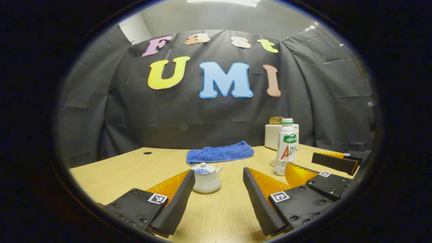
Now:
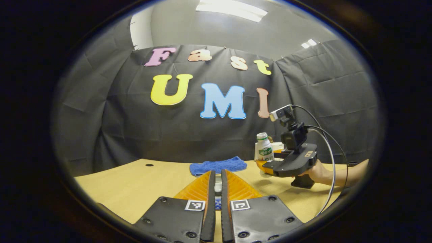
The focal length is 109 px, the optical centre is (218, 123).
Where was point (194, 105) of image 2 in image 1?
[192, 86]
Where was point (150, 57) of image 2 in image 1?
[147, 48]
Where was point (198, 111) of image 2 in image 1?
[197, 91]
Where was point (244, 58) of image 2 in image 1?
[246, 38]
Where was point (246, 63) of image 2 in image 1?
[249, 42]
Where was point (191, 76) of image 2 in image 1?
[188, 58]
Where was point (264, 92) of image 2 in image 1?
[272, 69]
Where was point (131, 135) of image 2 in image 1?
[131, 124]
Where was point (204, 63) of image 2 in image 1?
[202, 45]
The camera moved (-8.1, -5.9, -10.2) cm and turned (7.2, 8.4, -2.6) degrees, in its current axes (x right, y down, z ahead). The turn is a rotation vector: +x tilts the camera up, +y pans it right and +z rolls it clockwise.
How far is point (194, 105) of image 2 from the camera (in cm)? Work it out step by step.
In image 1: (192, 86)
Lens distortion: too large to triangulate
Depth ~ 77.0 cm
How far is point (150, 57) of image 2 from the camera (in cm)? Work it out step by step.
In image 1: (147, 48)
Lens distortion: too large to triangulate
Depth ~ 71.9 cm
